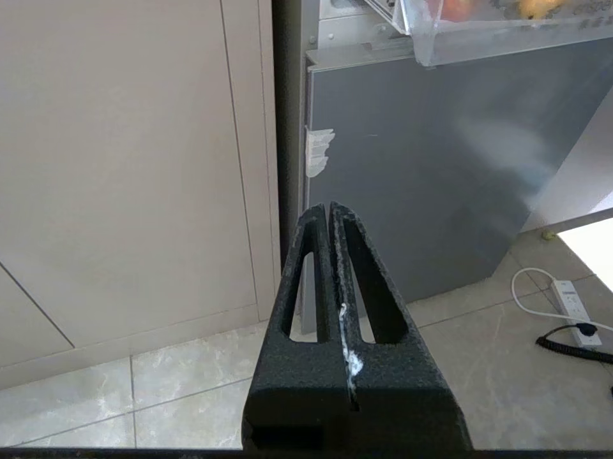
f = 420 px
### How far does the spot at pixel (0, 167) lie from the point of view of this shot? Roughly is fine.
About 575mm

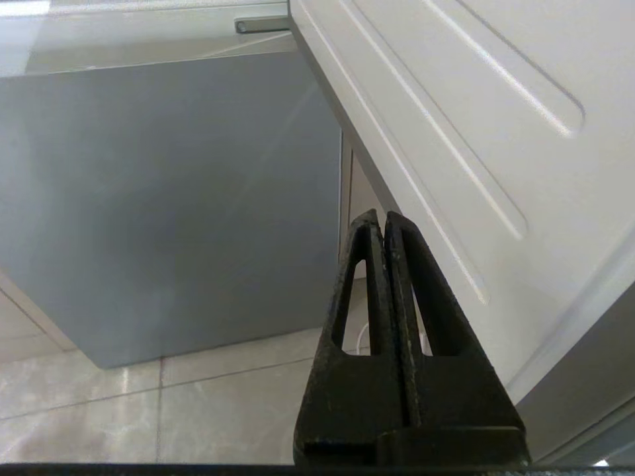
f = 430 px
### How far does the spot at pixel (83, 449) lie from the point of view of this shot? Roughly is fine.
About 996mm

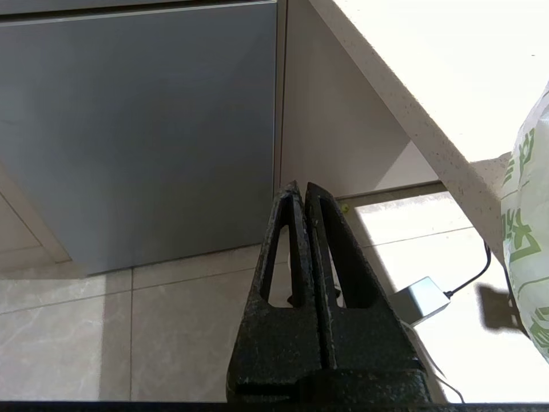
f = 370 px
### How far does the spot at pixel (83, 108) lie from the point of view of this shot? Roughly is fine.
About 735mm

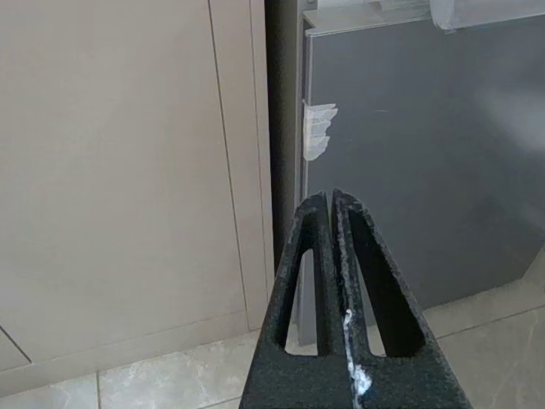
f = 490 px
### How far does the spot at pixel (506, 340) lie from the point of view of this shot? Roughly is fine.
About 1122mm

